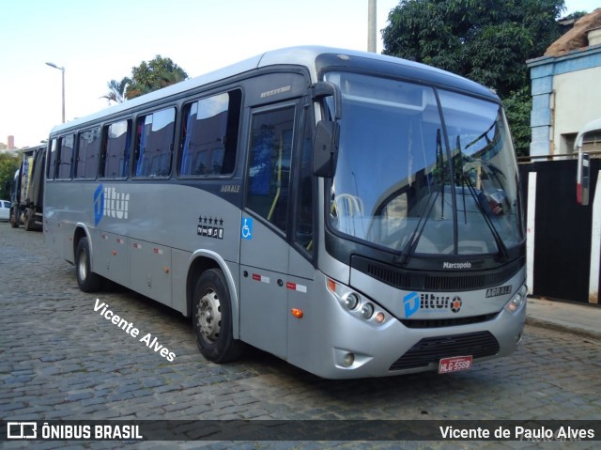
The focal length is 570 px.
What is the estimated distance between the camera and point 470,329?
4.95m

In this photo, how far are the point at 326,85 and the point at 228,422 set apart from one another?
284 cm

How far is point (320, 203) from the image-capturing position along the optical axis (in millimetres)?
4613

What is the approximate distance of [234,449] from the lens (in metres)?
4.16

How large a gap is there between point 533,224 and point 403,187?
21.0ft

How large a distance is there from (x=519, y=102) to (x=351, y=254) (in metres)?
14.7

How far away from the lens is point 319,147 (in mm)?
4418

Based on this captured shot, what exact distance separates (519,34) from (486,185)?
14.6 metres

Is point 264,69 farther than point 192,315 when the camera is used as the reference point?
No

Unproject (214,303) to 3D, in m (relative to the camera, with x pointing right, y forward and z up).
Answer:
(-0.92, 6.15, -0.85)

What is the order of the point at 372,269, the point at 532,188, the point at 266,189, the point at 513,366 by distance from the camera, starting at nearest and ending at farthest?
the point at 372,269
the point at 266,189
the point at 513,366
the point at 532,188

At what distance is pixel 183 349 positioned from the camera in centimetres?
688

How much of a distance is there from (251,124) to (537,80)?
10.5 metres

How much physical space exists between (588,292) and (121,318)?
7.55 metres

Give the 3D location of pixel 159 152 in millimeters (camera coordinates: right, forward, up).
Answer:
(-1938, 7840, 992)

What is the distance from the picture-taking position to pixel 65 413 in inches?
187

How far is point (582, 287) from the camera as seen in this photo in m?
9.64

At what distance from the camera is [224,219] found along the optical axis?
19.8 feet

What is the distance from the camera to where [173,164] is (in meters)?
7.36

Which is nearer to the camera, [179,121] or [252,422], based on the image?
[252,422]

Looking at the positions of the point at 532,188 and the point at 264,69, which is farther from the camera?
the point at 532,188

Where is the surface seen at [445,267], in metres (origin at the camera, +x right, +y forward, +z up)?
(1.20, 4.74, -0.35)

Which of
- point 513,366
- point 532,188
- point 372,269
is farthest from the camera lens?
point 532,188
